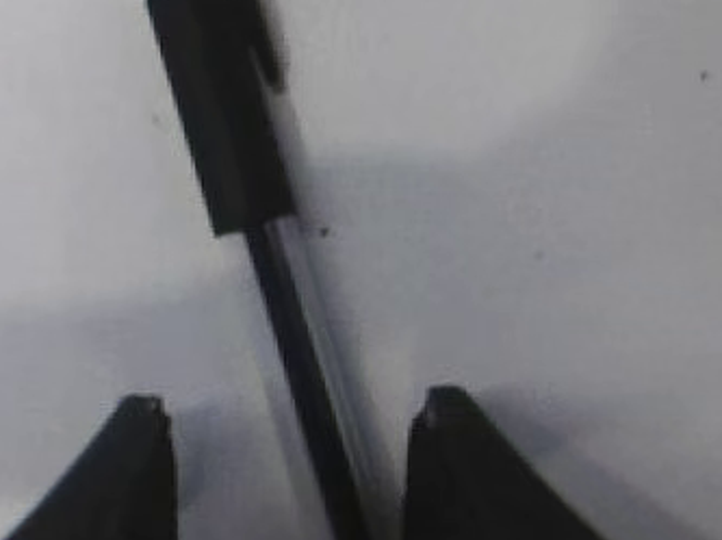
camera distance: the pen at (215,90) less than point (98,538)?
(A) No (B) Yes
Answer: (A)
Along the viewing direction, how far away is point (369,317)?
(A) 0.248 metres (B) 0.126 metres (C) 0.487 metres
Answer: (B)
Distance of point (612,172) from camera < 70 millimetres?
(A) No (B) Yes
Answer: (A)
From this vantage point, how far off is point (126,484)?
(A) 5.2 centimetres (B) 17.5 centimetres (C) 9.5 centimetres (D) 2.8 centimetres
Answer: (C)
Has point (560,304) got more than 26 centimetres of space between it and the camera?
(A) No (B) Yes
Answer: (A)
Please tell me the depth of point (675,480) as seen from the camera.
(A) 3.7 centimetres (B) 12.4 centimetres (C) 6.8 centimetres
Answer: (B)
